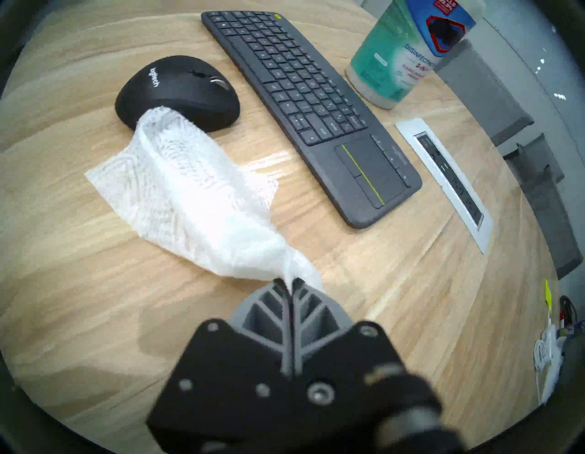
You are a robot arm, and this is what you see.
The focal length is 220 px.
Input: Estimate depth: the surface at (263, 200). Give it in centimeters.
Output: 17cm
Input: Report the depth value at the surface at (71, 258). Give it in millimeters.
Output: 112mm
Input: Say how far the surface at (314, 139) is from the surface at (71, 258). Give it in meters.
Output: 0.21m
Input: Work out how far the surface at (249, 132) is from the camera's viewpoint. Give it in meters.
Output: 0.21m
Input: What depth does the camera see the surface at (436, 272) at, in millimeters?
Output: 237mm
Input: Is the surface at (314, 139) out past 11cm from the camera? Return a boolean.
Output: true
